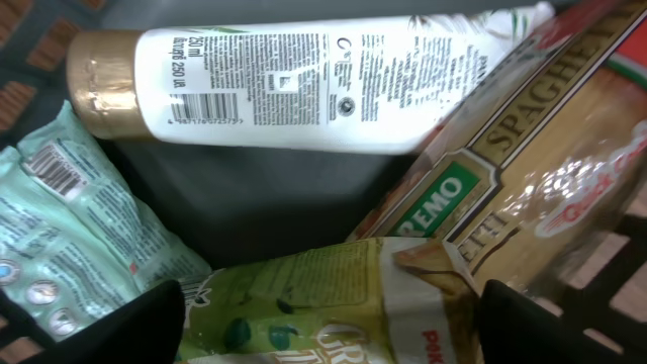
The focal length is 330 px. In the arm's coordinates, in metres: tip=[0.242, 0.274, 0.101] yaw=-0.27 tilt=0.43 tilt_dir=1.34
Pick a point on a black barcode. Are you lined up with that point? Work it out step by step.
Black barcode: pixel (196, 105)
Spot straight below the gripper: (322, 296)
Gap right in the image ≈ -0.052 m
Gap up in the image ≈ 0.063 m
Image right, in the arm's axes = (cos(yaw), sin(yaw)) = (cos(-0.27), sin(-0.27)) = (0.964, -0.267)
Image up, in the arm's axes = (-sin(yaw), cos(yaw)) = (0.267, 0.964)
Move = gap right × image right + gap up × image up = -0.052 × (0.964, -0.267) + 0.063 × (0.267, 0.964) = (-0.033, 0.075) m
Goal = tip + move = (0.242, 0.274) + (-0.033, 0.075) = (0.209, 0.349) m
Length of the move = √((-0.033)² + 0.075²) = 0.082 m
Lined up (within 0.02 m)? 0.082 ≥ 0.02, so no
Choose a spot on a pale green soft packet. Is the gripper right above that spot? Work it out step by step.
Pale green soft packet: pixel (91, 249)
Spot straight below the gripper: (322, 296)
Gap right in the image ≈ -0.110 m
Gap up in the image ≈ 0.001 m
Image right, in the arm's axes = (cos(yaw), sin(yaw)) = (cos(-0.27), sin(-0.27)) = (0.964, -0.267)
Image up, in the arm's axes = (-sin(yaw), cos(yaw)) = (0.267, 0.964)
Move = gap right × image right + gap up × image up = -0.110 × (0.964, -0.267) + 0.001 × (0.267, 0.964) = (-0.106, 0.030) m
Goal = tip + move = (0.242, 0.274) + (-0.106, 0.030) = (0.136, 0.304) m
Length of the move = √((-0.106)² + 0.030²) = 0.110 m
Lined up (within 0.02 m)? 0.110 ≥ 0.02, so no
